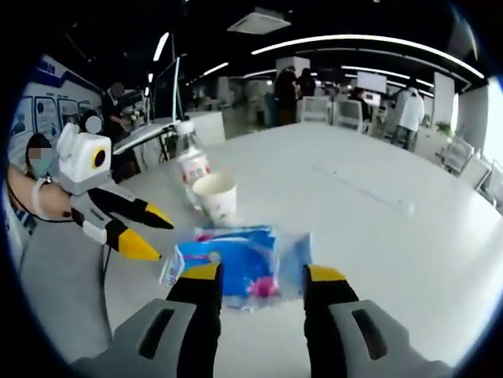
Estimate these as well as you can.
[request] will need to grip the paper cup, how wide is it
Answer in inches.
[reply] 2.3
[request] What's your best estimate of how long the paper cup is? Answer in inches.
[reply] 3.4
